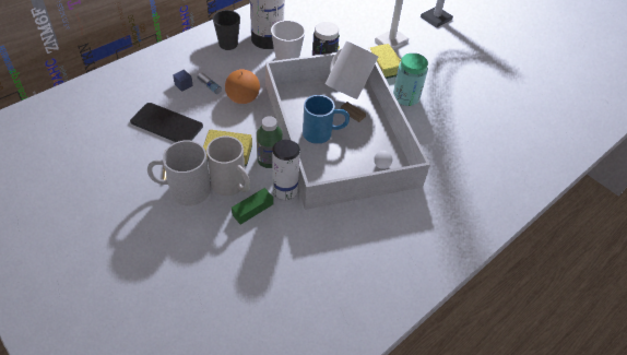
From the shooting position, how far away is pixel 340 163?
1230 millimetres

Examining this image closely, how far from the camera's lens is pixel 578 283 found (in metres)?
1.96

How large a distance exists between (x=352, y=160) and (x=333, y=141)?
0.217 ft

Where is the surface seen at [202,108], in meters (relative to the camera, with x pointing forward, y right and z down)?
(1.316, -0.260, -0.161)

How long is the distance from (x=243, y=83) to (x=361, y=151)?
308 millimetres

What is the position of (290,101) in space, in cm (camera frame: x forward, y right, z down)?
(134.3, -5.7, -18.3)

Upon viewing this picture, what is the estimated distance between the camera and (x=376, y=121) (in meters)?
1.31

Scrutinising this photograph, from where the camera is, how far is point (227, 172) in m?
1.10

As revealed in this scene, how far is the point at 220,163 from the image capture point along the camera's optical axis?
1083mm

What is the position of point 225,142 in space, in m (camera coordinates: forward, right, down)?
(1.137, -0.177, -0.071)

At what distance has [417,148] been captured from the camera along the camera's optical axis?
1.18m

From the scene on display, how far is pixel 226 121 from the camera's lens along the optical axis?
50.92 inches

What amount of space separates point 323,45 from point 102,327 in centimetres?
78.7

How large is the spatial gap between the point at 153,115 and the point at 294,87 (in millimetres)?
339

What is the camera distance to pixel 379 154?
1.20 meters

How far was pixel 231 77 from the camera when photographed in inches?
50.69
